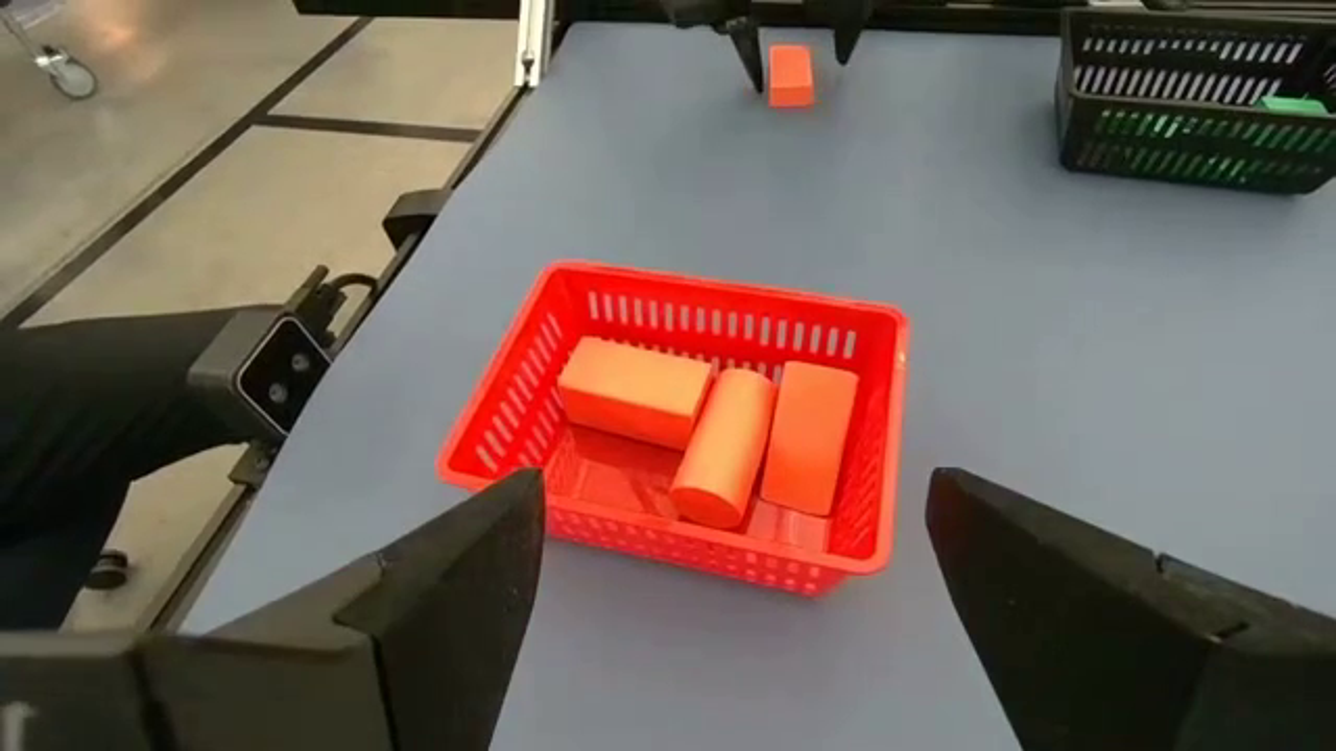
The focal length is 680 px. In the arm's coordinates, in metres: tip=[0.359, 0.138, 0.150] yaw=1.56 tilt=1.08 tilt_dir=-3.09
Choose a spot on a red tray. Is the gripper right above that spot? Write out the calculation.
Red tray: pixel (721, 322)
Where the gripper would land: (756, 730)
Gap right in the picture ~ -0.003 m
Gap up in the picture ~ 0.144 m
Picture right, in the arm's axes = (cos(yaw), sin(yaw)) = (cos(1.56), sin(1.56)) = (0.011, 1.000)
Picture up, in the arm's axes = (-sin(yaw), cos(yaw)) = (-1.000, 0.011)
Move = gap right * picture right + gap up * picture up = -0.003 * (0.011, 1.000) + 0.144 * (-1.000, 0.011) = (-0.144, -0.001) m
Target = tip + move = (0.359, 0.138) + (-0.144, -0.001) = (0.215, 0.137) m
Distance to move = sqrt((-0.144)**2 + (-0.001)**2) = 0.144 m
Lined up (within 0.02 m)? 0.144 >= 0.02, so no
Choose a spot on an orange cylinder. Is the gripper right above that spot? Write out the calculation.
Orange cylinder: pixel (725, 449)
Where the gripper would land: (756, 730)
Gap right in the picture ~ -0.004 m
Gap up in the picture ~ 0.088 m
Picture right, in the arm's axes = (cos(yaw), sin(yaw)) = (cos(1.56), sin(1.56)) = (0.011, 1.000)
Picture up, in the arm's axes = (-sin(yaw), cos(yaw)) = (-1.000, 0.011)
Move = gap right * picture right + gap up * picture up = -0.004 * (0.011, 1.000) + 0.088 * (-1.000, 0.011) = (-0.088, -0.003) m
Target = tip + move = (0.359, 0.138) + (-0.088, -0.003) = (0.271, 0.135) m
Distance to move = sqrt((-0.088)**2 + (-0.003)**2) = 0.088 m
Lined up (within 0.02 m)? 0.088 >= 0.02, so no
